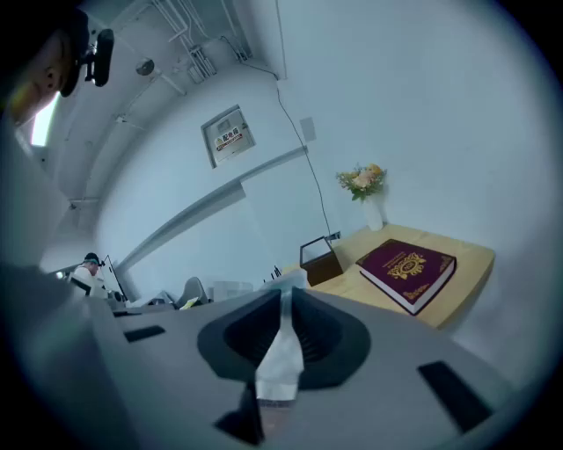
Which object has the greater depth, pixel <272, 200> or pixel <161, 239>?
pixel <161, 239>
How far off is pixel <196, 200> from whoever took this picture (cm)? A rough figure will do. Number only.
117
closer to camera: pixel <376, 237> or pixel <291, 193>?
pixel <376, 237>
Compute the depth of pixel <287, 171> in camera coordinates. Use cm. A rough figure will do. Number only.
112
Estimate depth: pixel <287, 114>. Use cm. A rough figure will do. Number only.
98
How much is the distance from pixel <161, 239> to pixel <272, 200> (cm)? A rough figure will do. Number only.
164
